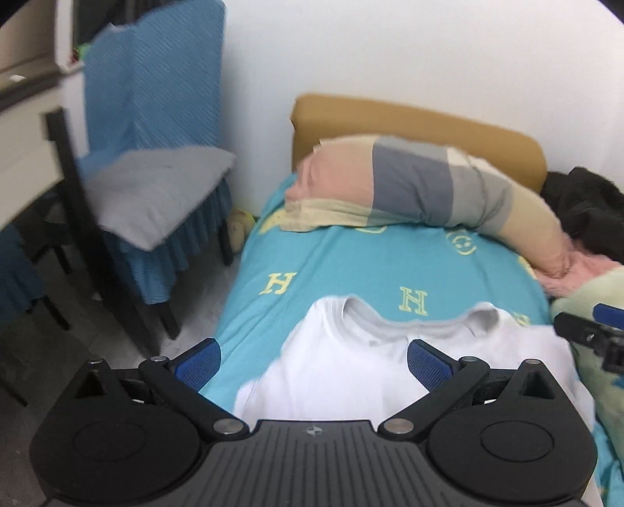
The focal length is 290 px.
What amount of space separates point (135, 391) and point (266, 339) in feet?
0.81

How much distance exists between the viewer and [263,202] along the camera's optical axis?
3.605ft

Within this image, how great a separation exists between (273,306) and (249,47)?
35.07 inches

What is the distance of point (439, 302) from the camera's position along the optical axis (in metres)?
0.37

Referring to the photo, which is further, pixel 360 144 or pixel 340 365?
pixel 360 144

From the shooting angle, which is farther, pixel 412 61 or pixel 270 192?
pixel 270 192

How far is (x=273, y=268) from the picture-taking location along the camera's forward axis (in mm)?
413

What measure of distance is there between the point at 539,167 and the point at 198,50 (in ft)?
3.52

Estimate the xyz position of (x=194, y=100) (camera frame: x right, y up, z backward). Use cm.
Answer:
(-36.3, 50.9, -71.2)

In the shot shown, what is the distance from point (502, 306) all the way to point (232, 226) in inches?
35.83

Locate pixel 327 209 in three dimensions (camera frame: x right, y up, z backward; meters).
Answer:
(0.020, 0.106, -0.504)

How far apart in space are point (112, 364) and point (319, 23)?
1205 mm

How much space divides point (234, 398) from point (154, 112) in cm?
93.5

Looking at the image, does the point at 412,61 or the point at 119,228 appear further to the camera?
the point at 412,61

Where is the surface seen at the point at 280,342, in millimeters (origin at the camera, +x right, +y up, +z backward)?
(-40, -82, -321)

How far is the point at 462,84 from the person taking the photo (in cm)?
67.0

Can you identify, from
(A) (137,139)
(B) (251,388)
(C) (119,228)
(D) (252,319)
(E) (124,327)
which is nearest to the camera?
(B) (251,388)

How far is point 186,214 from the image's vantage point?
573 mm

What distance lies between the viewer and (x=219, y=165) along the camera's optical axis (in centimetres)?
69.7

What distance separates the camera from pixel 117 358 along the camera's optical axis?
2.284 feet

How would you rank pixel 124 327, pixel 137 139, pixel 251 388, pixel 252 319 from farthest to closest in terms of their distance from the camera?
pixel 137 139 → pixel 124 327 → pixel 252 319 → pixel 251 388

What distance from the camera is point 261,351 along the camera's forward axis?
313 mm

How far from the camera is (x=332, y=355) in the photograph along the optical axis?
29.1 cm
